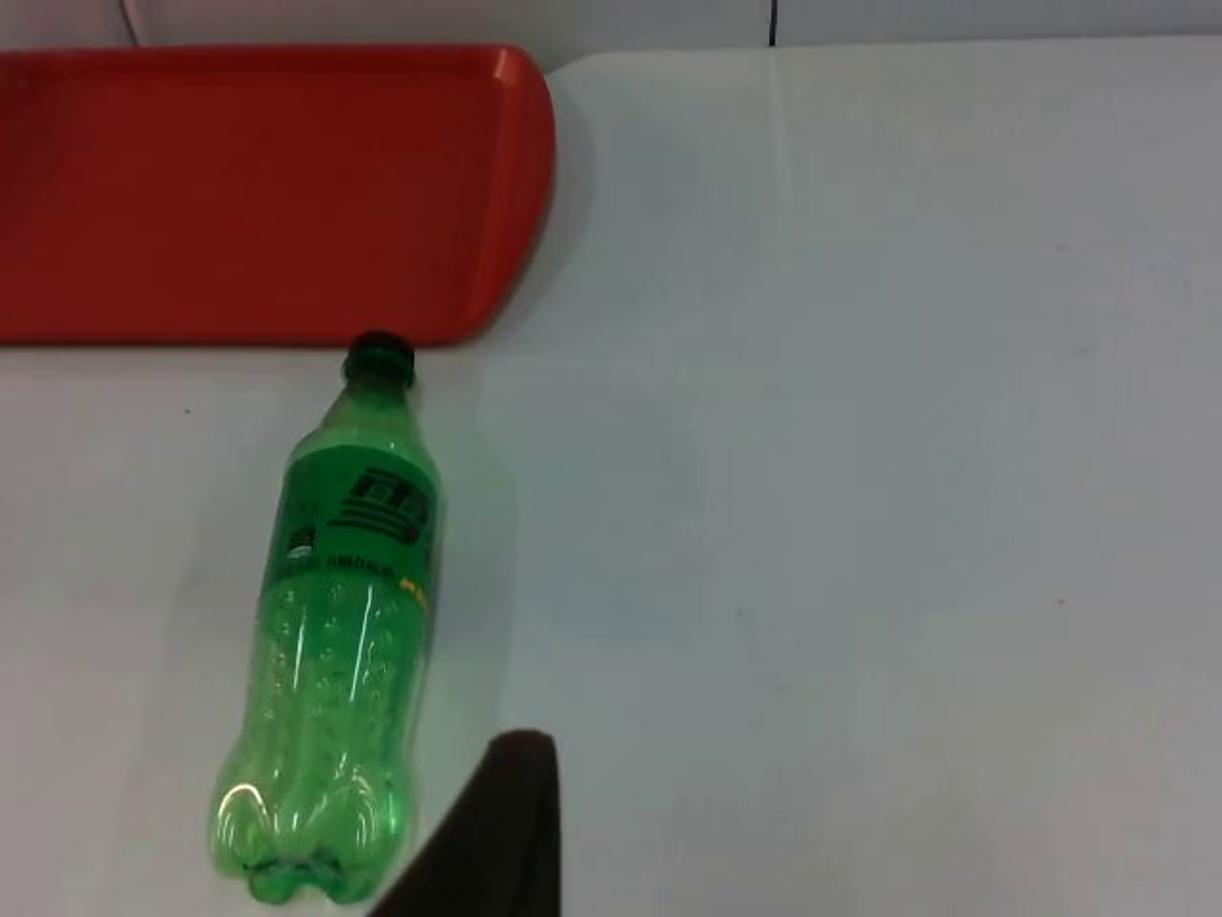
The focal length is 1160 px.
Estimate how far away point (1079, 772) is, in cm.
42.1
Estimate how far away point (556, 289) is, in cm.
59.9
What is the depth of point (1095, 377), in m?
0.546
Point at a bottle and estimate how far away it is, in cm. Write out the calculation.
Pixel: (312, 803)
Edge pixels: (261, 603), (427, 640)
Apparent span = sqrt((427 - 261)^2 + (640 - 603)^2) = 170 px
Actual span: about 6.0 cm
Distance from the camera = focal length * actual span / apparent span = 1160 * 6.0 / 170 = 40.9 cm
